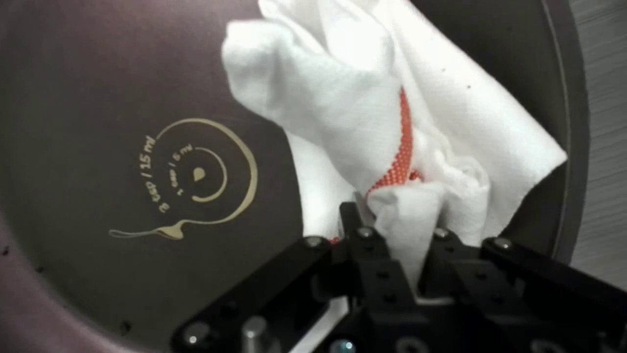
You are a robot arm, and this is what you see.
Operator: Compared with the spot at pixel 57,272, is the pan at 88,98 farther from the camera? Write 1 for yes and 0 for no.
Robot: 0
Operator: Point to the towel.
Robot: 338,108
